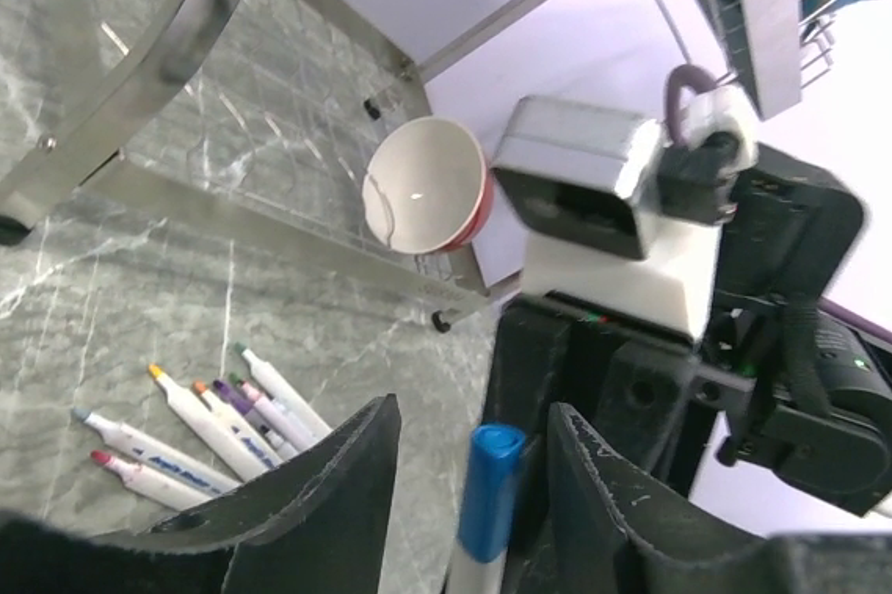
Measured across, the blue pen cap comes to 1.2 centimeters.
Of the blue pen cap and the marker pen near (x=121, y=438), the lower depth value goes to the blue pen cap.
